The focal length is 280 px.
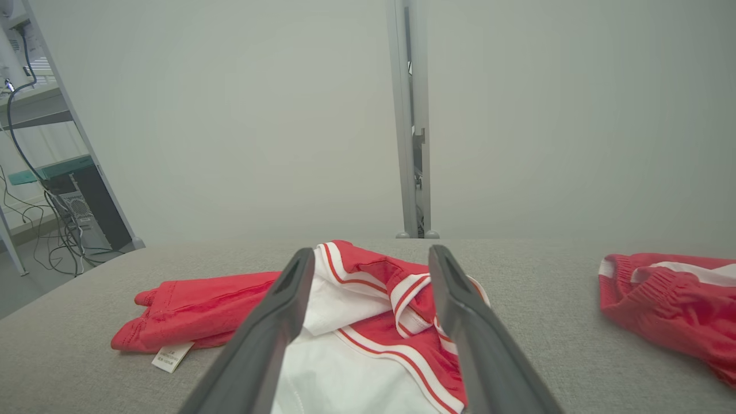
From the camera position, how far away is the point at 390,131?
648 mm

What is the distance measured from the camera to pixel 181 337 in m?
0.259

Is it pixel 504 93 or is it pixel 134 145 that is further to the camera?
pixel 134 145

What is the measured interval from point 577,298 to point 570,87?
1.528ft

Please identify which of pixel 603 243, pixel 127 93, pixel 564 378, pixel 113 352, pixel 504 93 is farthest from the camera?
pixel 127 93

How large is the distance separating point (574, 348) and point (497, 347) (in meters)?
0.220

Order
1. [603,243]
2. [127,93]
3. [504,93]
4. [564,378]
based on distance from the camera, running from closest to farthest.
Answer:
[564,378]
[603,243]
[504,93]
[127,93]

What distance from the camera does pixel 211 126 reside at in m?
0.729

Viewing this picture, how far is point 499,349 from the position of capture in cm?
6.4

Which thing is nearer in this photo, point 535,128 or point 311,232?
point 535,128

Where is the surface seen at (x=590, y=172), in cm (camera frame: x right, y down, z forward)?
(46.9, -12.3, 59.0)

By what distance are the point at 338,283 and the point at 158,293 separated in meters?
0.216

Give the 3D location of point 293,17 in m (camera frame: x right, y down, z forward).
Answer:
(-0.156, -0.445, 0.583)

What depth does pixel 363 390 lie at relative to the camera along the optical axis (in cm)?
19.2

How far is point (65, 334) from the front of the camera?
32.1 centimetres

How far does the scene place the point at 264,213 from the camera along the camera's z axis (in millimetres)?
812

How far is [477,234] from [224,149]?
69.5cm

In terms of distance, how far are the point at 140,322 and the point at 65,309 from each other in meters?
0.212

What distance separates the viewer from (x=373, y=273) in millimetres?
236

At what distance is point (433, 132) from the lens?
24.83 inches

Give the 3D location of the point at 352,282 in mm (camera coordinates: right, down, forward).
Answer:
(-14, 44, 239)

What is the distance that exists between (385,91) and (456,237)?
1.277 ft
